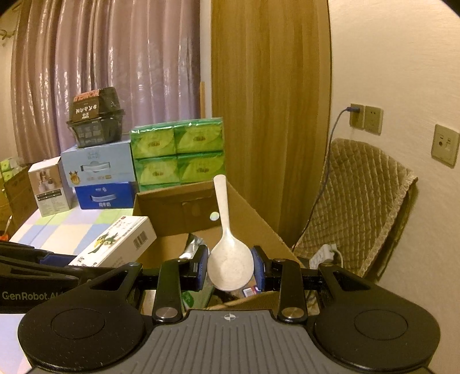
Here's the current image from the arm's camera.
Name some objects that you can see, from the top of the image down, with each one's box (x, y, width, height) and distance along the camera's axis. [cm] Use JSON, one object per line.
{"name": "black plastic food container", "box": [69, 87, 52, 36], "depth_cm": 49.1}
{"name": "wall socket", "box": [349, 104, 16, 25], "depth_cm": 64.0}
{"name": "wall socket", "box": [364, 106, 20, 29], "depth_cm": 55.6}
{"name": "black plastic food container", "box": [67, 110, 57, 38], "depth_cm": 53.6}
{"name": "green tissue pack", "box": [174, 118, 50, 36], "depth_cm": 55.0}
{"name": "green tissue pack", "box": [130, 123, 46, 36], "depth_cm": 54.7}
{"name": "chair with quilted cover", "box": [294, 138, 123, 141], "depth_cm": 58.4}
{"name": "light blue box", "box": [61, 139, 75, 48], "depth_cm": 56.9}
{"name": "green tissue pack", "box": [177, 152, 48, 31], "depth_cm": 58.3}
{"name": "white brown product box", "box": [28, 156, 45, 61], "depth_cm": 56.5}
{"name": "green tissue pack", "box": [134, 156, 45, 30], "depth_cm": 58.2}
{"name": "open cardboard box", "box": [133, 181, 165, 128], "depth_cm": 49.1}
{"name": "blue milk carton box", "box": [75, 182, 61, 27], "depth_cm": 61.9}
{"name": "green tissue pack", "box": [139, 183, 41, 9], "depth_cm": 60.1}
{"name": "white brown product box", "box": [69, 216, 87, 51], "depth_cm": 16.9}
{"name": "white power adapter", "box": [309, 244, 25, 25], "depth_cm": 68.9}

